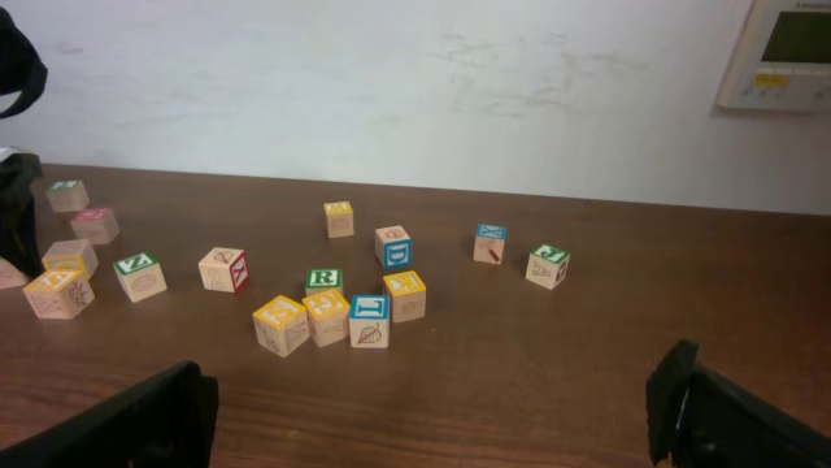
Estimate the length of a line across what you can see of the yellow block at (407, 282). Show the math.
Real span ≈ 3.1 cm
Edge pixels: (386, 287), (420, 280)
Apparent span = sqrt((420 - 386)^2 + (287 - 280)^2) = 35 px
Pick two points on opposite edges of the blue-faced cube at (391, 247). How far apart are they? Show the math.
Real span ≈ 3.8 cm
Edge pixels: (375, 247), (412, 247)
Apparent span = 412 - 375 = 37 px
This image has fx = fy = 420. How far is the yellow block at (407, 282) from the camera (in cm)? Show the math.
Depth = focal length * real span / apparent span = 420 * 3.1 / 35 = 37.2 cm
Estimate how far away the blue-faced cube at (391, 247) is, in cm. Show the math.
Depth = focal length * real span / apparent span = 420 * 3.8 / 37 = 43.1 cm
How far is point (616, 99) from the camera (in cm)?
55.6
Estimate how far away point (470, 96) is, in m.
0.571
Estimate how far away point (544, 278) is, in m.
0.424
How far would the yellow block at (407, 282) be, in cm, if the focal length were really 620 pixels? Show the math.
Depth = focal length * real span / apparent span = 620 * 3.1 / 35 = 54.9 cm
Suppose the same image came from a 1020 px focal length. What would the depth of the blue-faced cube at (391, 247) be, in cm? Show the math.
Depth = focal length * real span / apparent span = 1020 * 3.8 / 37 = 104.8 cm
